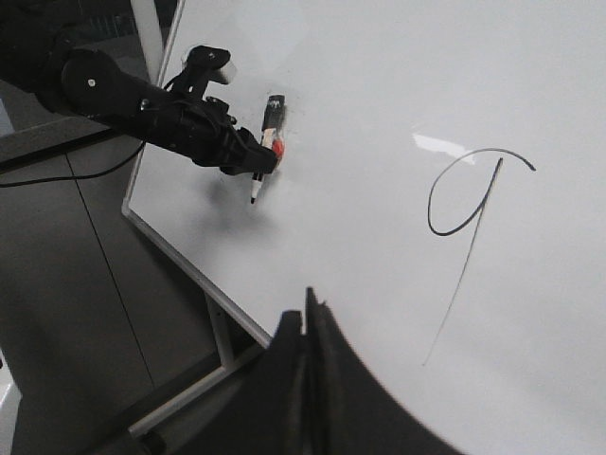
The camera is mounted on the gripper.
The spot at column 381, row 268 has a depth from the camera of 19 inches.
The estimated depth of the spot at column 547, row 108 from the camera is 15 inches.
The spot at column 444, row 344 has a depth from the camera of 17 inches.
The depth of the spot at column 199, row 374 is 53 inches.
